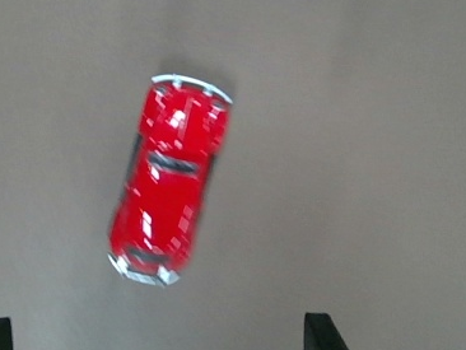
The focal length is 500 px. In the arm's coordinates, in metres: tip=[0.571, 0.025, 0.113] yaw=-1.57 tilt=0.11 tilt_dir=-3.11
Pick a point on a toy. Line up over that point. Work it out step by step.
Toy: pixel (169, 181)
Where the gripper would land: (172, 221)
Offset right in the image ~ 0.000 m
Offset up in the image ~ 0.022 m
Image right, in the arm's axes = (cos(yaw), sin(yaw)) = (cos(-1.57), sin(-1.57)) = (0.001, -1.000)
Image up, in the arm's axes = (-sin(yaw), cos(yaw)) = (1.000, 0.001)
Move = offset right * image right + offset up * image up = 0.000 * (0.001, -1.000) + 0.022 * (1.000, 0.001) = (0.022, 0.000) m
Goal = tip + move = (0.571, 0.025) + (0.022, 0.000) = (0.593, 0.025) m
Distance to move = sqrt(0.022**2 + 0.000**2) = 0.022 m
Lined up before moving (within 0.02 m)? 0.022 >= 0.02, so no
